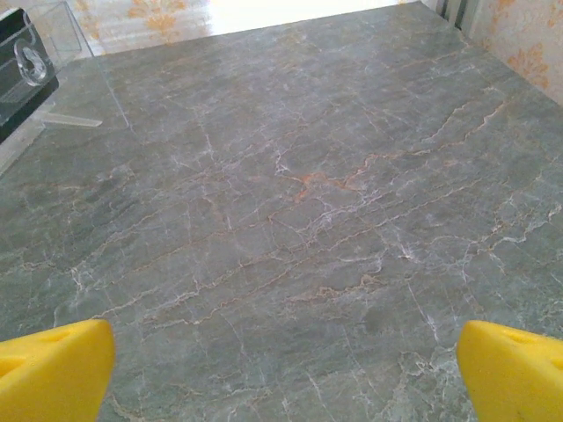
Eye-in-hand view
- Depth reading at the surface at <164, 348>?
- 0.168 m
- Tell me which of the surface at <360, 26> and the surface at <346, 297> is more distant from the lens.
- the surface at <360, 26>
- what depth is the surface at <35, 106> at
- 0.227 m
